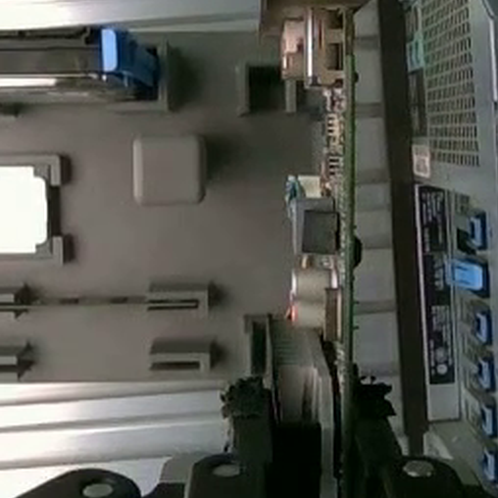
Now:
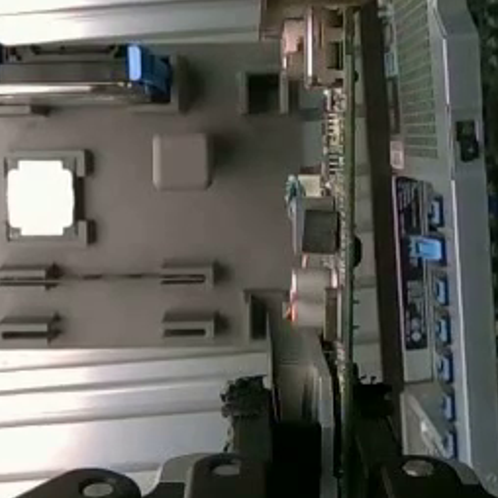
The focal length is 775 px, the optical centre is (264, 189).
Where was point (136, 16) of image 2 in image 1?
[122, 0]
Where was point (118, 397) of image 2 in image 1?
[99, 436]
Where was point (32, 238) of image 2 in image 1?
out of view
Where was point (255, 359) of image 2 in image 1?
hidden
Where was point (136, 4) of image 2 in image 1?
out of view
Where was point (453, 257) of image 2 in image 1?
out of view
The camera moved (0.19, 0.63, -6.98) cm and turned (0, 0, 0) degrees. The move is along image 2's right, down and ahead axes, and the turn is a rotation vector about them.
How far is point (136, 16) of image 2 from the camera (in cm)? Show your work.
Match in image 1: (122, 0)
Lens distortion: small
With the camera's turn undone = (122, 0) rotated by (0, 0, 0) degrees = (122, 0)
Shift in y = 0 − 16 = -16 px
Pixels from centre = 0 − 189 = -189 px
Depth = (focal length × move down − pixels from centre × move ahead) ÷ shift = (775 × 0.63 − (-189) × (-6.98)) ÷ (-16) = (488.25 − 1319.22) ÷ (-16) = -830.97 ÷ (-16) = 51.9 cm
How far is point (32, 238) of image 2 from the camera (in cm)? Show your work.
Match in image 1: out of view, so can't triangulate
Depth ≈ 51.9 cm
